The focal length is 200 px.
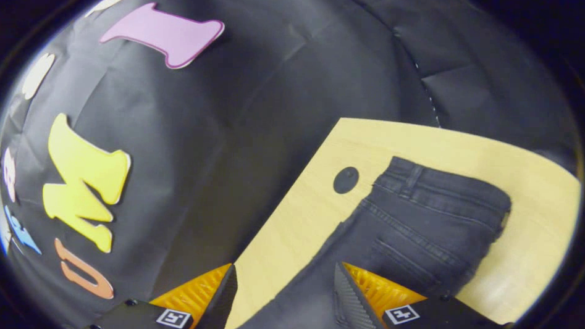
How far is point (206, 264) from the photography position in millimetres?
449

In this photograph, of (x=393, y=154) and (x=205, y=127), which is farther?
(x=205, y=127)

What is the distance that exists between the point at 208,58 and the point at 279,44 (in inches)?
6.67

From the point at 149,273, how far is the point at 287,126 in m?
0.631

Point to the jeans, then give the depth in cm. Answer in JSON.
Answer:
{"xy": [381, 249], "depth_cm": 19.5}

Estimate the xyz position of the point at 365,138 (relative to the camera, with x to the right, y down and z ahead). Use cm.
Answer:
(14.9, -6.3, 38.6)

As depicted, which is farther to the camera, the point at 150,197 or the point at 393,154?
the point at 150,197

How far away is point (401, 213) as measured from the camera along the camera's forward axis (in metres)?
0.199

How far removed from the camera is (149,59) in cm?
28.5

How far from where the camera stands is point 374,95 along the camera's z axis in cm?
50.6

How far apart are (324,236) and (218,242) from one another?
29.3 cm

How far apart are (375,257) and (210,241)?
15.83 inches

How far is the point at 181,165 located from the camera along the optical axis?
0.364 meters

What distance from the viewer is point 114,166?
0.315 meters

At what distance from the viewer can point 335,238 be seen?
0.263 metres

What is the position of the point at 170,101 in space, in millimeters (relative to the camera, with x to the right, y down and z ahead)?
(-243, -153, 330)

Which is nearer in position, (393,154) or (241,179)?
(393,154)

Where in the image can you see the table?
[530,218]

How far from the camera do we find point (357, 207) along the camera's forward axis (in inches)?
10.13
